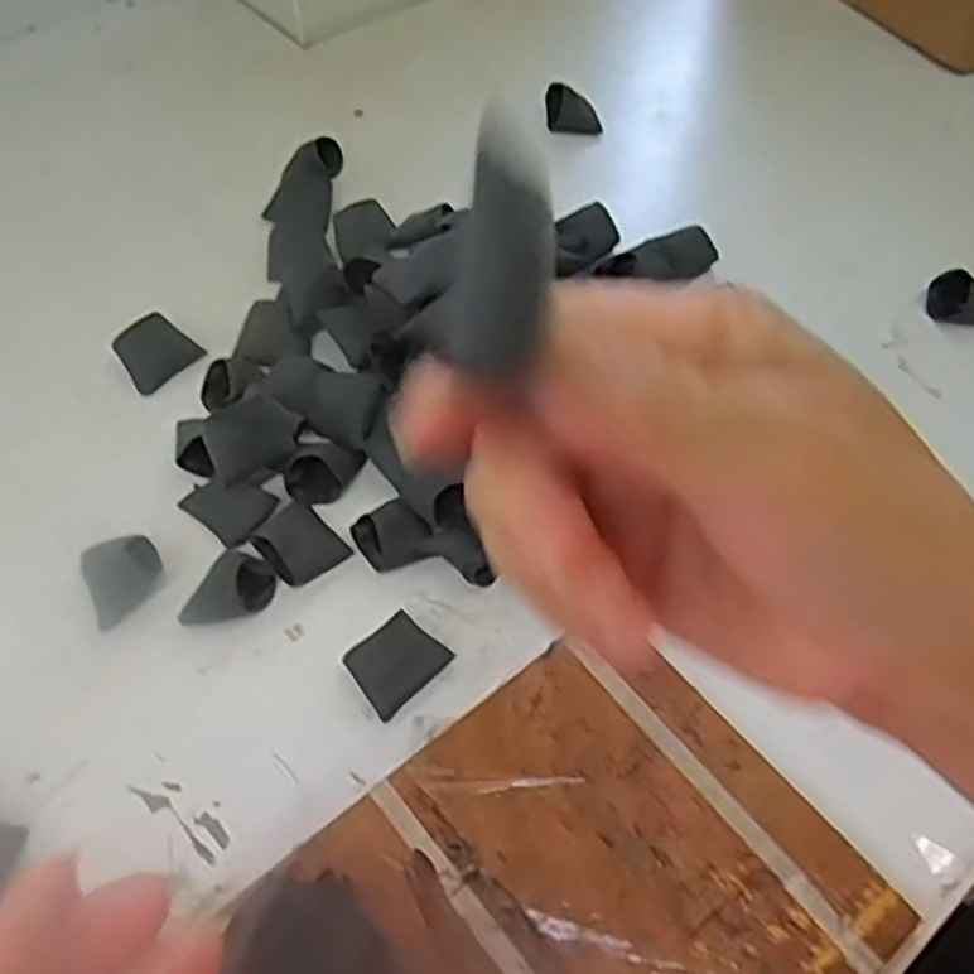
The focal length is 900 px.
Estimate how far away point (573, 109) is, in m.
0.634
